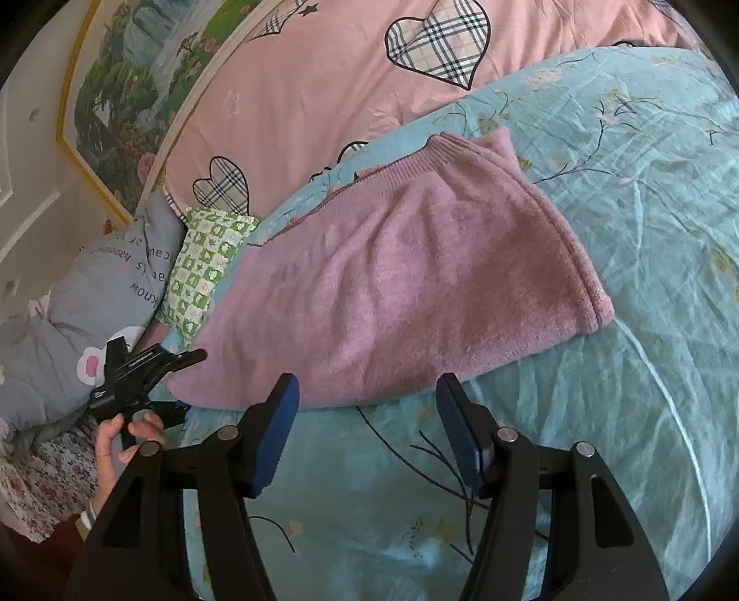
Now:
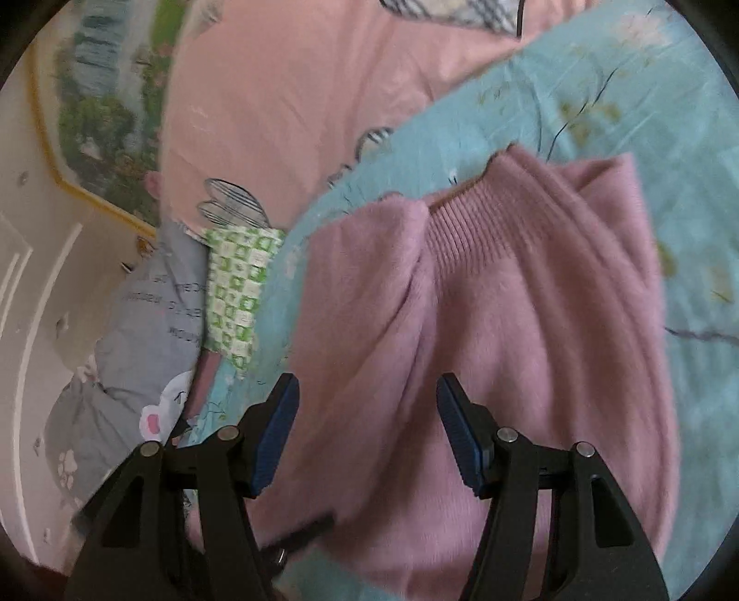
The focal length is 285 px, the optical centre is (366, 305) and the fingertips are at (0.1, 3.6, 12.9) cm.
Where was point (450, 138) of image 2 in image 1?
[409, 142]
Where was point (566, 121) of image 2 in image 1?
[480, 125]
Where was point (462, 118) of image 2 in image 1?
[419, 132]
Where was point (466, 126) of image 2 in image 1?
[421, 136]
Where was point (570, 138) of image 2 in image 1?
[480, 132]
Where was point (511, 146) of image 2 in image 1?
[442, 133]
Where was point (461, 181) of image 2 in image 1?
[409, 154]
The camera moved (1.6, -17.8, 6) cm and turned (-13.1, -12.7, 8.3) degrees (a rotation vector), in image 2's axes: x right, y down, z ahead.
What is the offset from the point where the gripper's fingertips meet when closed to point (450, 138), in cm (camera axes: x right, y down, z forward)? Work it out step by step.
In image 1: (409, 142)
Lens distortion: too large to triangulate
Estimated depth ≈ 23.4 cm
Right of the camera ≈ 8.2 cm
Down from the camera ≈ -16.2 cm
Offset = (right, down, depth) - fingertips = (8.2, -16.2, 23.4) - (0.1, 3.6, 12.9) = (8.1, -19.8, 10.5) cm
Would the fingertips close on that exact spot? no
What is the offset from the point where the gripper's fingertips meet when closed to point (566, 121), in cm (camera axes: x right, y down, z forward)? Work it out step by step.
In image 1: (480, 125)
Lens distortion: too large to triangulate
Estimated depth ≈ 13.6 cm
Right of the camera ≈ 14.6 cm
Down from the camera ≈ -13.4 cm
Offset = (right, down, depth) - fingertips = (14.6, -13.4, 13.6) - (0.1, 3.6, 12.9) = (14.5, -17.0, 0.7) cm
Would the fingertips close on that exact spot? no
